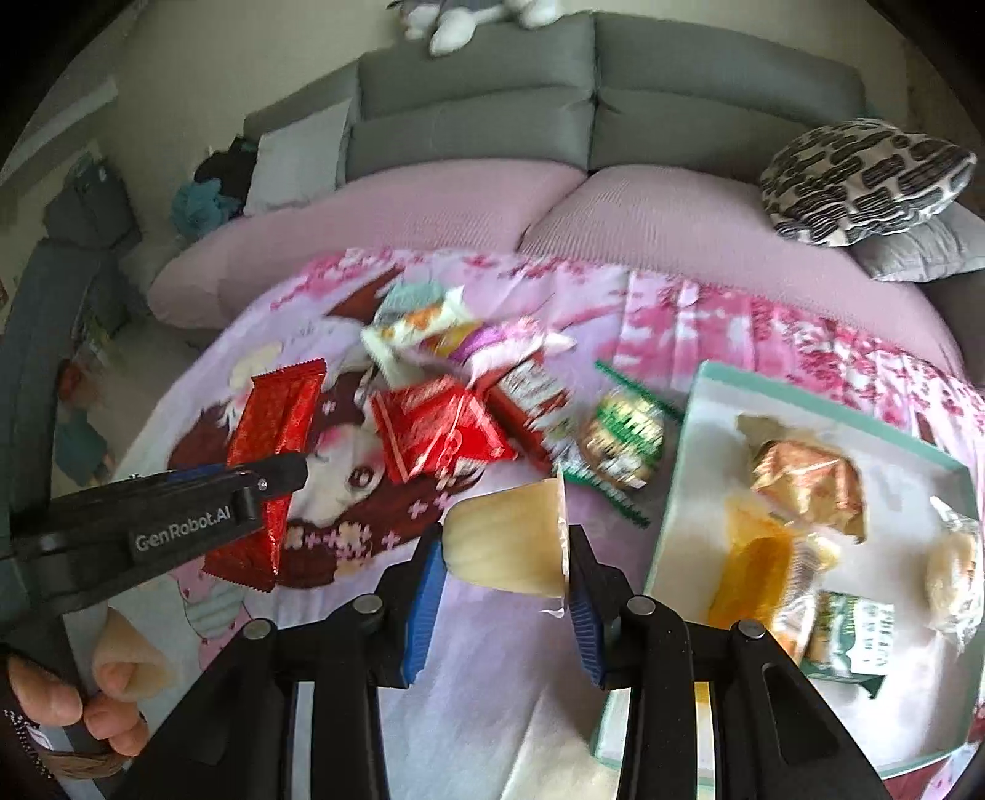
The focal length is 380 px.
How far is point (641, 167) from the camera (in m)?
0.650
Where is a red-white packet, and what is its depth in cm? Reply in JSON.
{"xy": [530, 400], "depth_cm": 22.5}
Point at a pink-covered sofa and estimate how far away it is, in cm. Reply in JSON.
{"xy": [468, 204], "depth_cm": 56.9}
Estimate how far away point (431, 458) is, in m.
0.193
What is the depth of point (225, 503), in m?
0.086
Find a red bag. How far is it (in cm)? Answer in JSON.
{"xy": [441, 437], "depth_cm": 19.6}
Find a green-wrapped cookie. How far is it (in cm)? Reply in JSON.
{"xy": [622, 440], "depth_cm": 19.1}
